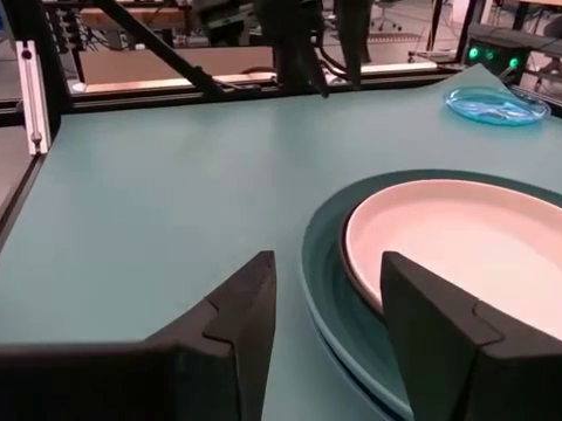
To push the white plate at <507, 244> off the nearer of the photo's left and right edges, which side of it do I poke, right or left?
left
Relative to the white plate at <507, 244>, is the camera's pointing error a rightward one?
no
